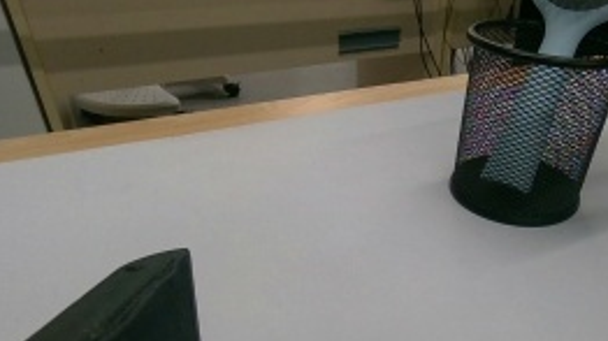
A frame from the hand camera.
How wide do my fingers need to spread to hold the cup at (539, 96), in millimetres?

78 millimetres

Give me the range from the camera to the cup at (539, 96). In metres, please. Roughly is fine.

0.26 metres

